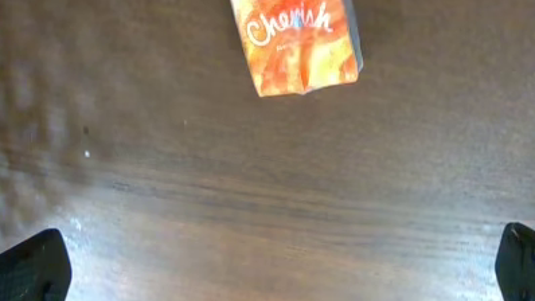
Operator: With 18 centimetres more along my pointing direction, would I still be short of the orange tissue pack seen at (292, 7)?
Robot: Nope.
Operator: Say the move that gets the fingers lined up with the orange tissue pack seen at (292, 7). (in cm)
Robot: Right 0.4 centimetres, up 2.2 centimetres.
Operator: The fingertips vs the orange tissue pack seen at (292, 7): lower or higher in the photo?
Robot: Lower.
